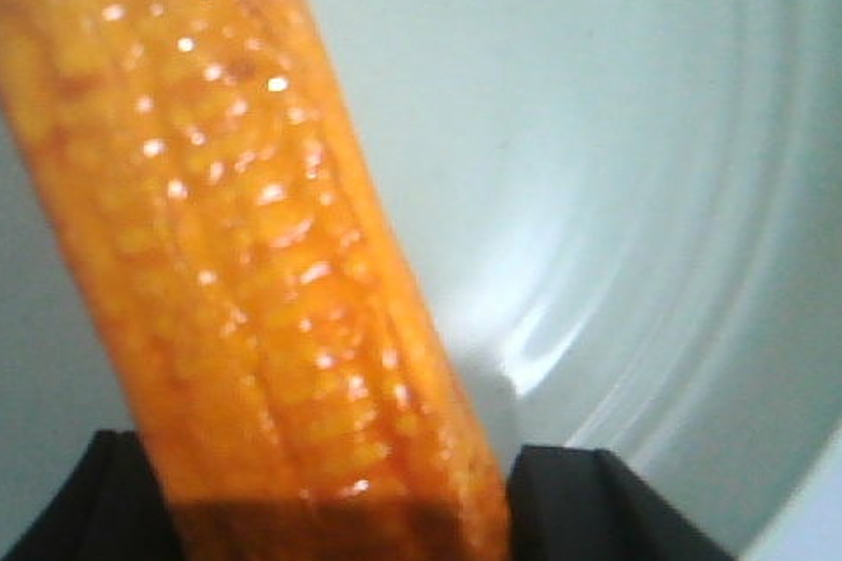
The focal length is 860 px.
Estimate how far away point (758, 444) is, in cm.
12.3
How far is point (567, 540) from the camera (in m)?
0.093
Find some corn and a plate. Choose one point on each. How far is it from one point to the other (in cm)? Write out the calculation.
Corn: at (153, 55), depth ≈ 8.0 cm
Plate: at (641, 134), depth ≈ 13.0 cm
Difference across the image ≈ 6.2 cm
Depth difference = 13.0 − 8.0 = 5.0 cm
Total distance = √(difference across the image² + depth difference²) = √(6.2² + 5.0²) = 8.0 cm
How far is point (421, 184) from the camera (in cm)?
12.7
